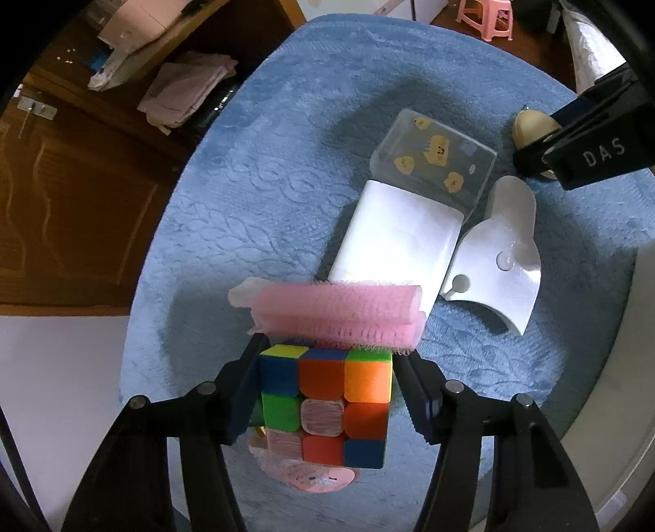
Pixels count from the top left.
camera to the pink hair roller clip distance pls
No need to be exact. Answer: It's roughly 10 cm from the lens.
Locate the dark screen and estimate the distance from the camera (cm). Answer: I can't find the dark screen in this picture.
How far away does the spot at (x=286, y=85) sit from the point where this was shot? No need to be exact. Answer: The depth is 17 cm.
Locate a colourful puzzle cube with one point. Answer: (x=324, y=403)
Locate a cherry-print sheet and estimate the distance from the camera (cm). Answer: This photo doesn't show any cherry-print sheet.
